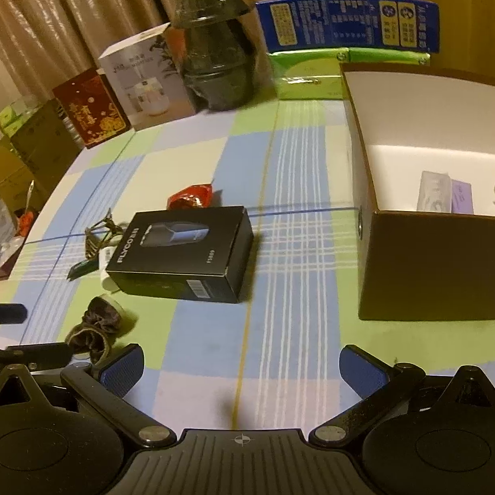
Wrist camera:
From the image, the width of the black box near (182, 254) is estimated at 0.088 metres.
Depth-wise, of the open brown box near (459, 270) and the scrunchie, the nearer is the open brown box.
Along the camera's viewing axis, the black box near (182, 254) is 0.252 metres out.
